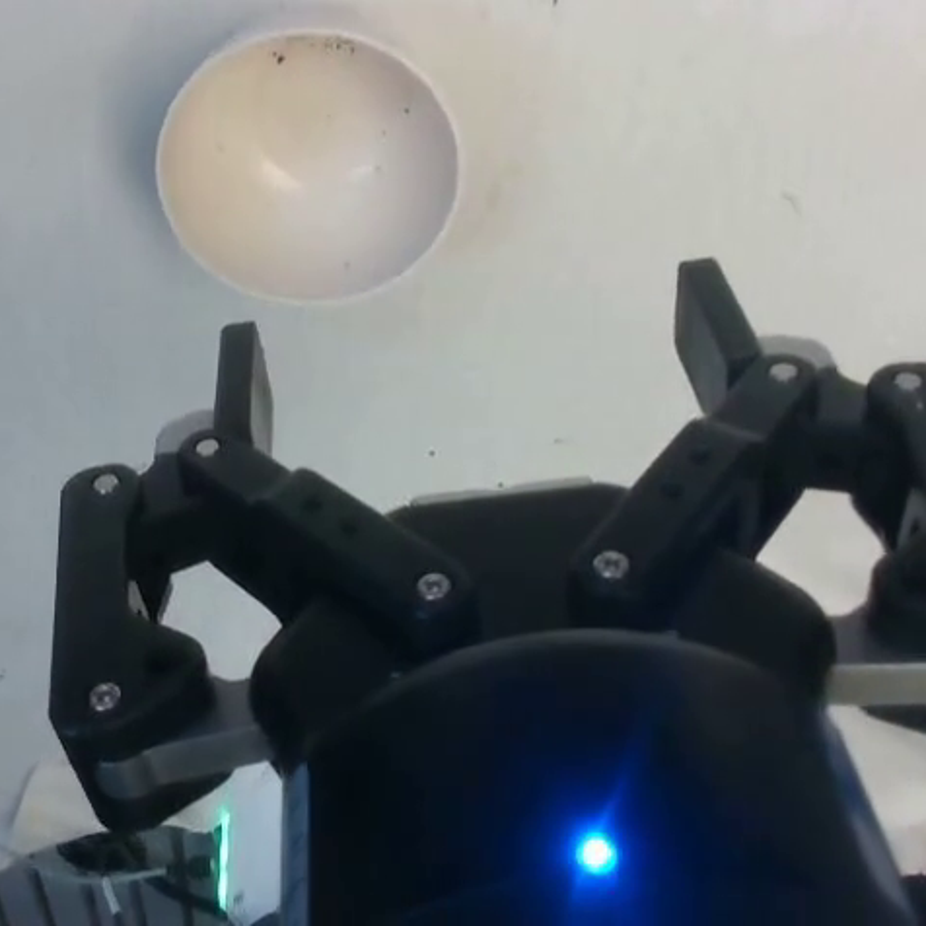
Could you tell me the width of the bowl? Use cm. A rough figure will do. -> 12
